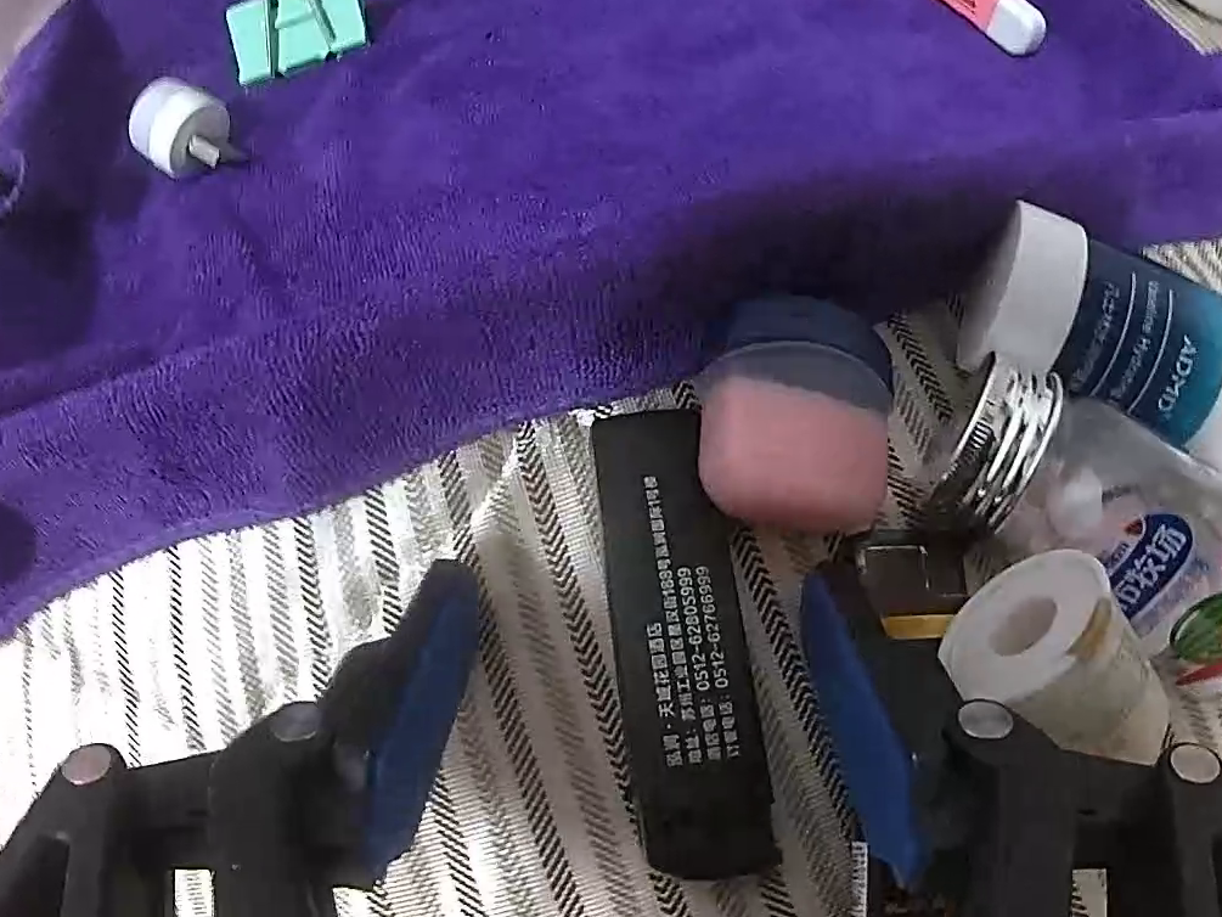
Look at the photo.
- Suppose the image is rotated 180 degrees. Which of the black lighter or the white-capped blue bottle at [1142, 346] would end up nearer the top edge?
= the black lighter
- When painting this scene from back to front, would the pink-and-blue capped tube be painted before the green binder clip?
= no
- In a pixel editor, which arrow, left or right, would you hold to drag a marker placed on the green binder clip over to the white-capped blue bottle at [1142, 346]?
= right
- In a mirror-image copy of the picture, is the green binder clip farther right than the black lighter?
= yes
- Trimming the picture strip by strip from its top, does the pink-and-blue capped tube survive longer than the black lighter?
= no
- I want a half-size crop that includes the white-capped blue bottle at [1142, 346]. Which half do I discard, right or left?
= left
